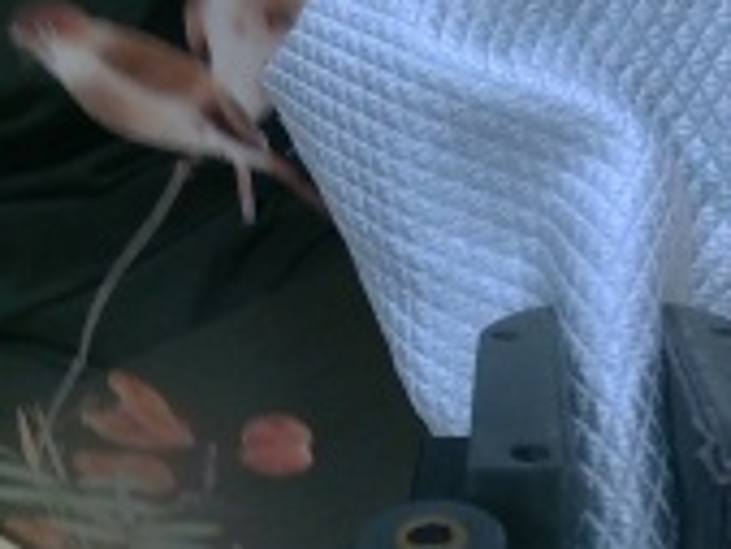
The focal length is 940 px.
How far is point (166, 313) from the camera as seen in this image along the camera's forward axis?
179 millimetres

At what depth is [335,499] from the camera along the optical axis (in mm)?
208

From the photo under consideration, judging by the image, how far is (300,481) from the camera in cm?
20.5

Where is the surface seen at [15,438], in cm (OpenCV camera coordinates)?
(-7.2, 3.5, 20.9)

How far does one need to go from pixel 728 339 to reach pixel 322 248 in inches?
3.37

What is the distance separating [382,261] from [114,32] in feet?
0.178

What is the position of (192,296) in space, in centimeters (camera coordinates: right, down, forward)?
(-3.0, 0.4, 17.6)

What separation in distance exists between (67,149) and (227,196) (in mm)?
26

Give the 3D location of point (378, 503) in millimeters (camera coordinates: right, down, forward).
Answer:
(3, 51, 207)

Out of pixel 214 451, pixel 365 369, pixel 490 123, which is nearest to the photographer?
pixel 490 123

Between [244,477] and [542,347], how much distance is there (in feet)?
0.418

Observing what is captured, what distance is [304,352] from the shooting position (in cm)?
18.0

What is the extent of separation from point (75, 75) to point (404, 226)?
6.2 cm

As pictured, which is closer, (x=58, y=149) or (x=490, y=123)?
(x=490, y=123)

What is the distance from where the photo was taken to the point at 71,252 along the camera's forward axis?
0.174 meters

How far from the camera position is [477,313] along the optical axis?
11.8 cm

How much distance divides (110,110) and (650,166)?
8.7 centimetres

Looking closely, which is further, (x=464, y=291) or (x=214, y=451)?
(x=214, y=451)

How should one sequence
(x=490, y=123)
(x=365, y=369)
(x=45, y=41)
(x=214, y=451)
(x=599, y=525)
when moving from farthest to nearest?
(x=214, y=451), (x=365, y=369), (x=45, y=41), (x=490, y=123), (x=599, y=525)

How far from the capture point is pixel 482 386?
88 millimetres

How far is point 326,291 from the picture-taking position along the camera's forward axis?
170mm

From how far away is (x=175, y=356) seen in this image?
186mm
